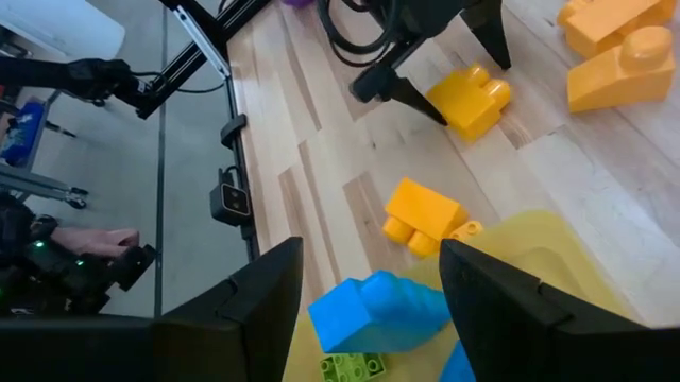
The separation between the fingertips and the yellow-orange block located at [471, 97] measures 26.9 cm.
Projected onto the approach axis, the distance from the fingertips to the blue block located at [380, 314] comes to 7.3 cm.
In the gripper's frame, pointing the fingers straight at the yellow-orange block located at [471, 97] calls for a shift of 11.2 cm right and 2.6 cm up.
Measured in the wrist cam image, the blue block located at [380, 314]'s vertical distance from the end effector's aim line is 8.6 cm down.
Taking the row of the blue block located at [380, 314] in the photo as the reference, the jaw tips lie above it.
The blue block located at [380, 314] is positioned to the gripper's right.
